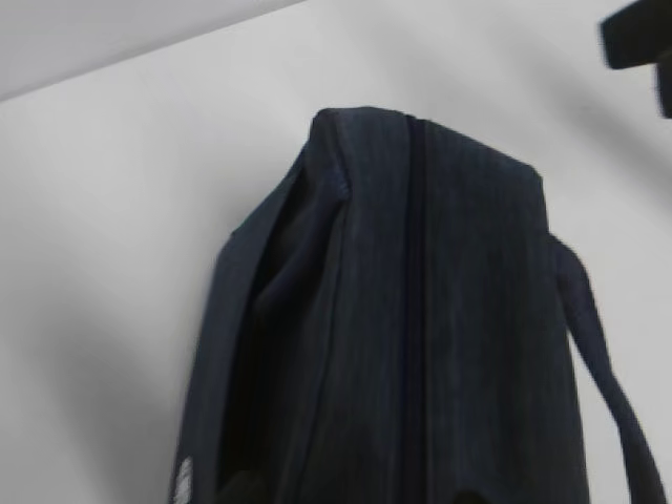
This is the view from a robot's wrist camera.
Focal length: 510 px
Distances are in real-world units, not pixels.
<question>I want to know how far pixel (43, 471) is from pixel (149, 403).</question>
<answer>about 2.6 inches</answer>
<question>Which of pixel (43, 471) and pixel (19, 164) is at the front, depth-wise?</question>
<answer>pixel (43, 471)</answer>
<question>How much is the distance from pixel (19, 164) to pixel (610, 274)?</question>
<answer>about 17.4 inches</answer>
<question>the depth at pixel (149, 403)?</question>
<answer>about 12.5 inches</answer>
<question>depth of pixel (196, 138) relative to pixel (27, 301), how much more</question>
<answer>about 2.3 inches</answer>
<question>How far is pixel (457, 27) from where the picture was taken?</question>
<answer>about 19.1 inches</answer>
<question>Tell me the distance from the viewpoint to pixel (610, 274).</question>
<answer>about 16.3 inches</answer>
<question>If you stretched a string from pixel (196, 138) straight to pixel (27, 301), how long would it be?</question>
<answer>about 6.2 inches</answer>
